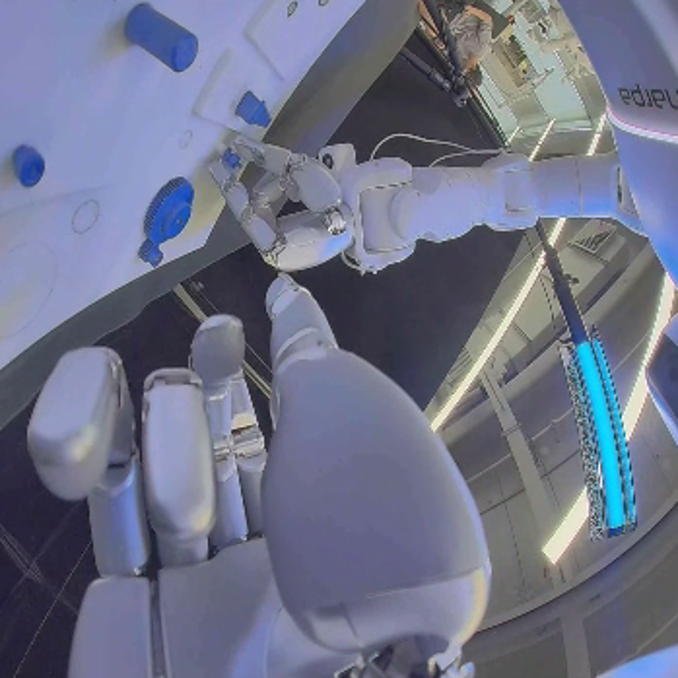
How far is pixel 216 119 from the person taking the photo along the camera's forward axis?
195 mm

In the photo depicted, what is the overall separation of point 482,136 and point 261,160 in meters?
0.712

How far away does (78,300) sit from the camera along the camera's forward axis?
0.522 ft

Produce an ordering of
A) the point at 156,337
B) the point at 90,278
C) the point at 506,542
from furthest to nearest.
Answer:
the point at 506,542
the point at 156,337
the point at 90,278

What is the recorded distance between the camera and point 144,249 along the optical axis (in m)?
0.216

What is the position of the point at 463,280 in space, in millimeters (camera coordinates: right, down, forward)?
(521, -201, 1051)

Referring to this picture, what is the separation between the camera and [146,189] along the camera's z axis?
0.177 metres

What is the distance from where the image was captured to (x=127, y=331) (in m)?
0.654

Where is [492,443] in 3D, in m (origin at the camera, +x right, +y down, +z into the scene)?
(1.695, 0.846, 2.543)

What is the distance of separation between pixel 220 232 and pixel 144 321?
53.3cm

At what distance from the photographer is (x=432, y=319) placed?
1.089 metres

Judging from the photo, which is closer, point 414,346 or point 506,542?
point 414,346

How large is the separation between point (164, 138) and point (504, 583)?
2757mm

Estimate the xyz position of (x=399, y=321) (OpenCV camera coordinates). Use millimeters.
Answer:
(246, -59, 1073)

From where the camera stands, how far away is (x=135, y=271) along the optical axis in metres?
0.232

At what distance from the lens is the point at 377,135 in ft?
2.346

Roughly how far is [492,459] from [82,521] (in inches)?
124.10

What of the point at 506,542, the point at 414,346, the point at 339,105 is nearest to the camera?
the point at 339,105

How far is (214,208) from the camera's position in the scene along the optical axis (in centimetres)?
34.3

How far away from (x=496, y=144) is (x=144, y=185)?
85.5 centimetres

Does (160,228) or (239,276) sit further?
(239,276)

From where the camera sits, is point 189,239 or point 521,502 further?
point 521,502

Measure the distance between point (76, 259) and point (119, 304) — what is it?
0.382ft
